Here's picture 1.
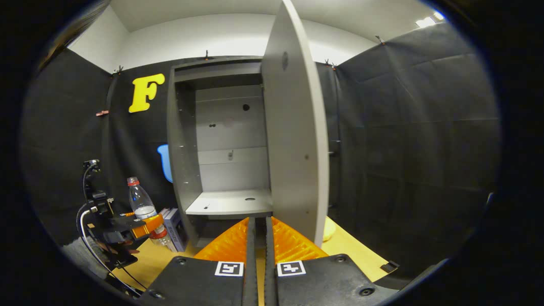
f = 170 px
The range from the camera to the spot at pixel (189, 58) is 83.4 cm.
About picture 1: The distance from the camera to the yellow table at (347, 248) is 57.4 cm.
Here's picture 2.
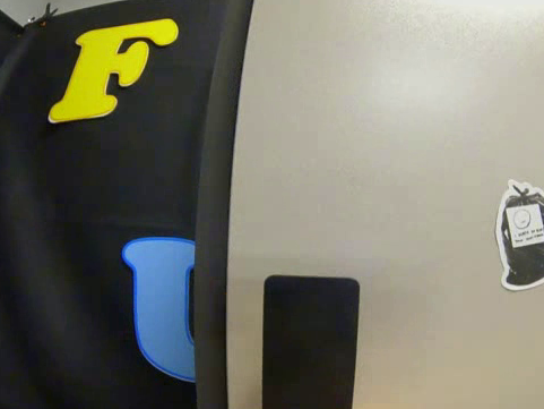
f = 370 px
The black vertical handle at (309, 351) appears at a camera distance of 10.2 cm.
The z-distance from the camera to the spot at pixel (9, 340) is 53.1 cm.
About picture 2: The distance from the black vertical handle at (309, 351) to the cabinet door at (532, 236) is 10.9 cm.
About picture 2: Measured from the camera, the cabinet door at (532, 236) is 12.5 cm away.
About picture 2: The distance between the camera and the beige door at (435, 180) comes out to 13.7 cm.
